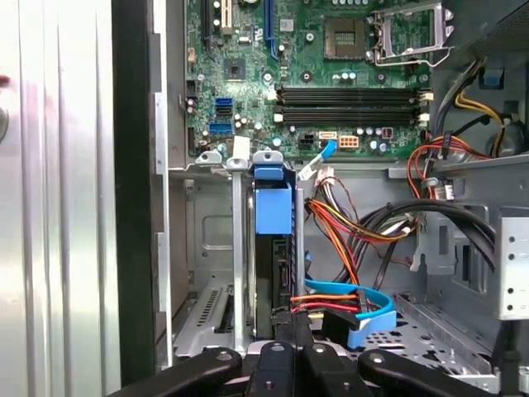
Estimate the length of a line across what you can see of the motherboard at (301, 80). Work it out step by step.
Physical size ≈ 24.1 cm
Edge pixels: (186, 80), (428, 80)
Size in the image = 428 - 186 = 242 px
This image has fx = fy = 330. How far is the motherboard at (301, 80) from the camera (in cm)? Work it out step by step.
Distance from the camera = focal length · physical size / size in the image = 330 · 24.1 / 242 = 32.9 cm
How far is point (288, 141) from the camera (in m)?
0.329
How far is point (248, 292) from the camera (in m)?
0.202
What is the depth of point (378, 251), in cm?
34.8
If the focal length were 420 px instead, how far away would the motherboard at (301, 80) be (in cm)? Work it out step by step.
Distance from the camera = focal length · physical size / size in the image = 420 · 24.1 / 242 = 41.8 cm
